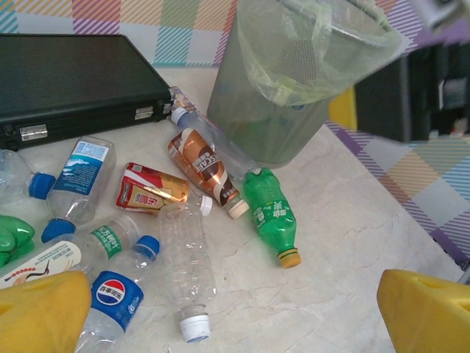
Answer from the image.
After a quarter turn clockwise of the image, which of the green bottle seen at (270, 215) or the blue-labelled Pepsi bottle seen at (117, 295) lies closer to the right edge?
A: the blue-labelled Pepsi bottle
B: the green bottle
B: the green bottle
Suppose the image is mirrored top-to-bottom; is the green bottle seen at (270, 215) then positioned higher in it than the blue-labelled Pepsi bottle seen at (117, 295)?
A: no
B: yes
A: no
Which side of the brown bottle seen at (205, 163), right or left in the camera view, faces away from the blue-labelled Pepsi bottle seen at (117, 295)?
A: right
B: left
A: right
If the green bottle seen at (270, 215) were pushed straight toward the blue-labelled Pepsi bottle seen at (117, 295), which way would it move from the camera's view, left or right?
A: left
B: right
A: left
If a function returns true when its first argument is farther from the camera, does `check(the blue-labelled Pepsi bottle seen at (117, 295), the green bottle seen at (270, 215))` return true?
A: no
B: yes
A: no
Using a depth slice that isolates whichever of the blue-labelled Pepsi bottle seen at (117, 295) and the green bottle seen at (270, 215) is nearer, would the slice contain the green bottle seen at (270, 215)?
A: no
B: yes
A: no
